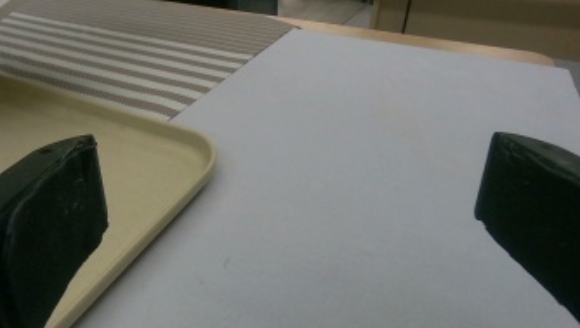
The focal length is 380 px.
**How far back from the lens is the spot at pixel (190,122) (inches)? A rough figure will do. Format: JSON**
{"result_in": 11}

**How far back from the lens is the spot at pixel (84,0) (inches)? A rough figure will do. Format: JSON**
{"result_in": 21}

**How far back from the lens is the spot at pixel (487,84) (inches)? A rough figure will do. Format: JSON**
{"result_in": 14}

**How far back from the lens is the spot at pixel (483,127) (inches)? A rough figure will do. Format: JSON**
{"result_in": 11}

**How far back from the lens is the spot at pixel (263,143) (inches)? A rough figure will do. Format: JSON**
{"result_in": 10}

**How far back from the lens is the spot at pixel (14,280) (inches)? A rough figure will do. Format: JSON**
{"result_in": 2}

